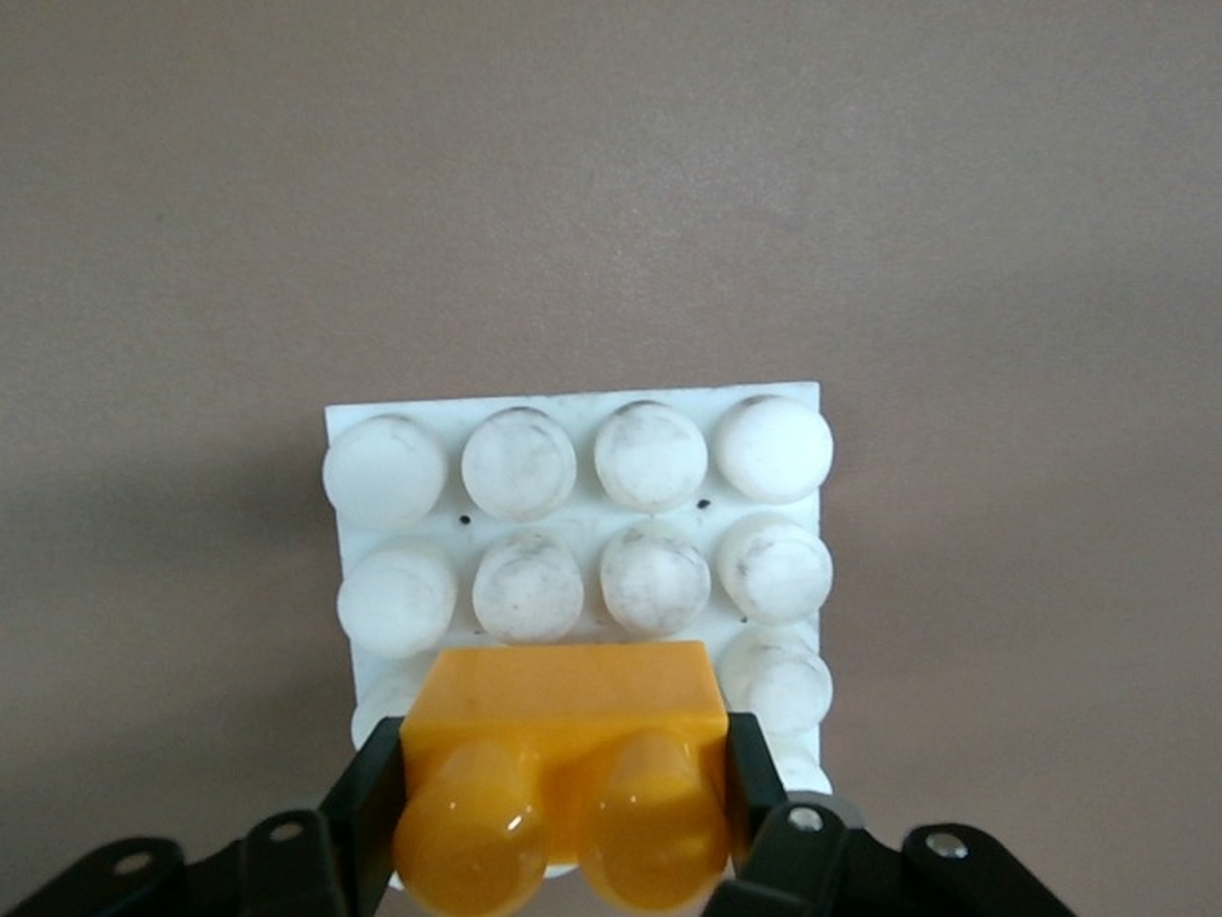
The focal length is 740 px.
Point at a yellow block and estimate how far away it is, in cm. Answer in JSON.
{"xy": [566, 767], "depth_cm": 13.8}
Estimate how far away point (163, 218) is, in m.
0.179
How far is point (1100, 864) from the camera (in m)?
0.233
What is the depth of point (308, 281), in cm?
18.5
